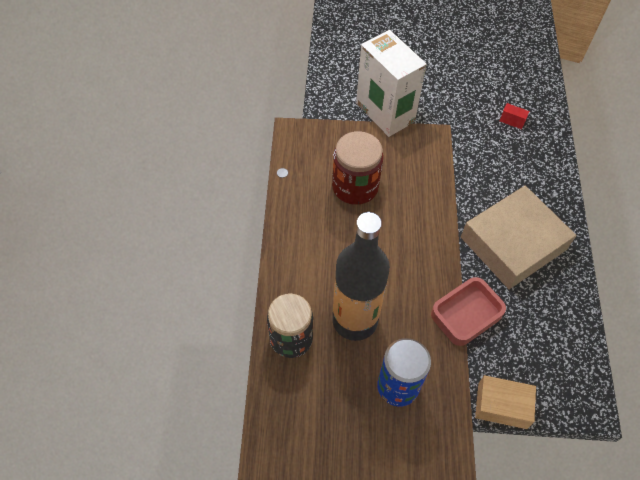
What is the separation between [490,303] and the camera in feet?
3.67

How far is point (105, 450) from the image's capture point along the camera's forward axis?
1884mm

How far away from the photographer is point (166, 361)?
79.55 inches

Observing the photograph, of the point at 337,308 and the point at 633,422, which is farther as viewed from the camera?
the point at 633,422

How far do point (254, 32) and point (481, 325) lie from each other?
2.02 m

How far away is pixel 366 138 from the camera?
1153 mm

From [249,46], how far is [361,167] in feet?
5.76

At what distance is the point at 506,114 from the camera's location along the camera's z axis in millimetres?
1305

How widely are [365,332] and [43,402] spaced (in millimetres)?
1296

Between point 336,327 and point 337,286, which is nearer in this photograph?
point 337,286

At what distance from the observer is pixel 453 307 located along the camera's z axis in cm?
111.3

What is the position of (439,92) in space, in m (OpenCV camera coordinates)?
(0.245, -0.302, 1.365)

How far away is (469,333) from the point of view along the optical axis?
3.500ft

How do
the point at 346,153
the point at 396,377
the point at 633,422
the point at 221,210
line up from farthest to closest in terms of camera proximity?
the point at 221,210
the point at 633,422
the point at 346,153
the point at 396,377

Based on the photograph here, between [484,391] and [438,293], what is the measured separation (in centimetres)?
19.1

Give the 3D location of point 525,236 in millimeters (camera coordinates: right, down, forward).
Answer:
(349, -6, 1133)

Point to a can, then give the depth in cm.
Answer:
(403,371), 93.1 cm

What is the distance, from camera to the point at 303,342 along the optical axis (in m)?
1.02
